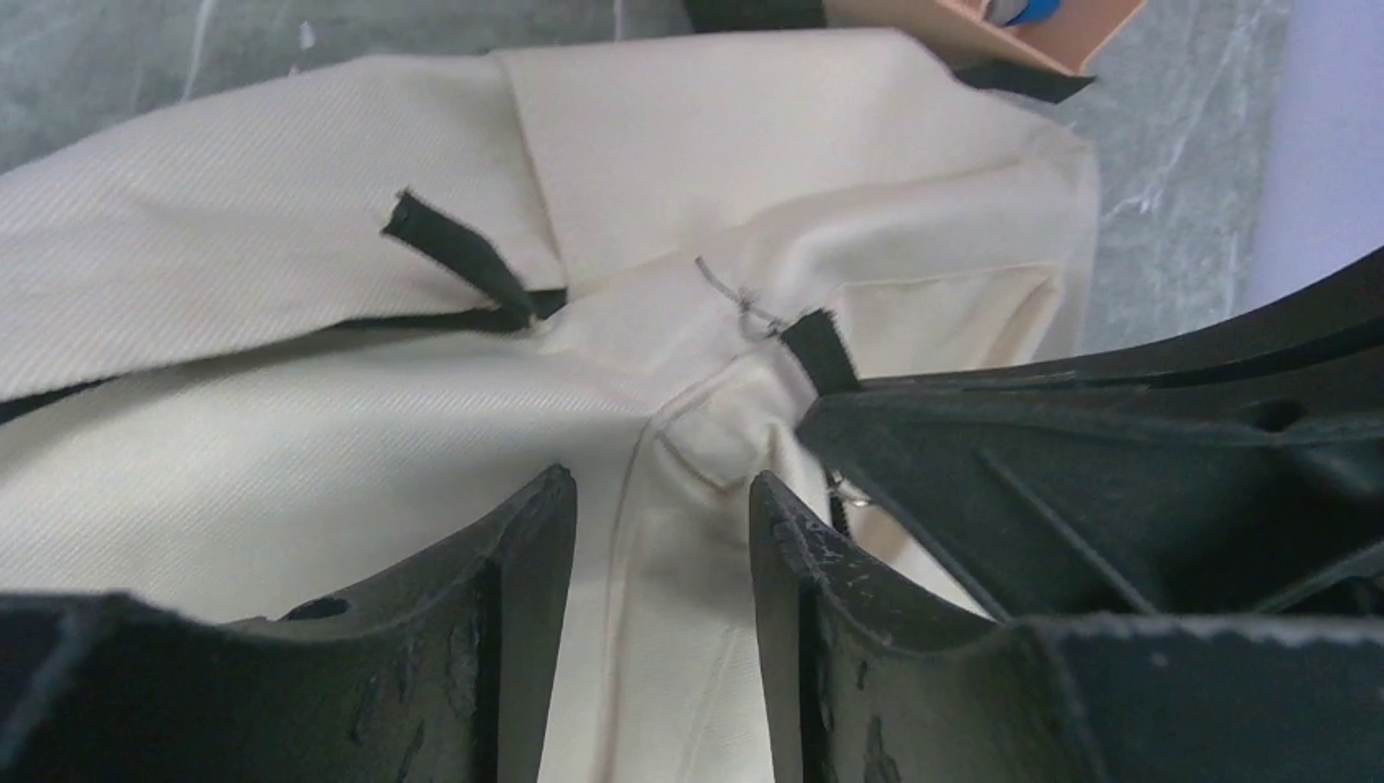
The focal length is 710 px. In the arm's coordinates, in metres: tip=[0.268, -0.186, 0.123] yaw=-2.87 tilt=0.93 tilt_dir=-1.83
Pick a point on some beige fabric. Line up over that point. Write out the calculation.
Beige fabric: at (227, 482)
Spot straight below the gripper: (649, 473)
Offset right in the image ≈ -0.077 m
Offset up in the image ≈ 0.007 m
Image right, in the arm's axes = (cos(yaw), sin(yaw)) = (cos(-2.87), sin(-2.87)) = (-0.963, -0.268)
Image up, in the arm's axes = (-sin(yaw), cos(yaw)) = (0.268, -0.963)
Move = offset right × image right + offset up × image up = -0.077 × (-0.963, -0.268) + 0.007 × (0.268, -0.963) = (0.076, 0.014) m
Target = tip + move = (0.268, -0.186) + (0.076, 0.014) = (0.344, -0.172) m
Length of the move = √(0.076² + 0.014²) = 0.077 m
Lined up before the move (within 0.02 m)? 0.077 ≥ 0.02, so no
